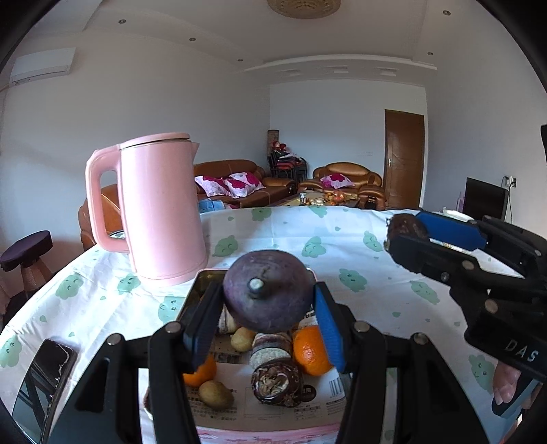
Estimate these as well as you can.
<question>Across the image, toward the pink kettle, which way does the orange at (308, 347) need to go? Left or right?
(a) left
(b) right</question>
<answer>a</answer>
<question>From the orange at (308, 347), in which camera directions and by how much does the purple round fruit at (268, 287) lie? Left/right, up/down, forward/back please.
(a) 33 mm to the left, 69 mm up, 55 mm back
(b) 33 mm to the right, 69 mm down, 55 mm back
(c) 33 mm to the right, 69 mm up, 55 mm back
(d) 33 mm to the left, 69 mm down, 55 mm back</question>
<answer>a</answer>
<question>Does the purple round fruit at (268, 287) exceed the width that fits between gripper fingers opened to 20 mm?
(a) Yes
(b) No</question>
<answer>a</answer>
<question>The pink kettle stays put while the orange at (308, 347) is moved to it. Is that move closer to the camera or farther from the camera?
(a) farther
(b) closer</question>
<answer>a</answer>
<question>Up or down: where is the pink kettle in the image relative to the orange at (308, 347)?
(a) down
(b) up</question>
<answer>b</answer>
